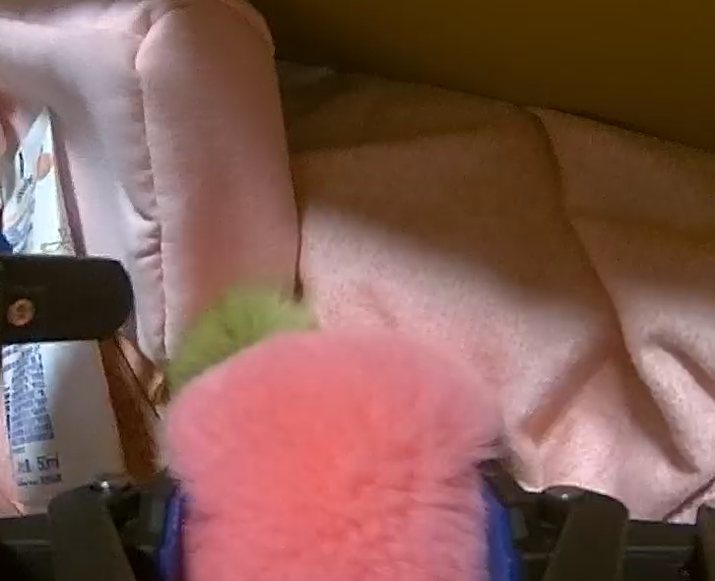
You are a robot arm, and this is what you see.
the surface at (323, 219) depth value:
16.4 centimetres
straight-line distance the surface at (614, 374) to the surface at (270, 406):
6.6 centimetres
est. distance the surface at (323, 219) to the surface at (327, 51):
4.2 centimetres
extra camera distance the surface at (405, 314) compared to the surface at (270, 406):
3.1 centimetres
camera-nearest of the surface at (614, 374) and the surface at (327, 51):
The surface at (614, 374)
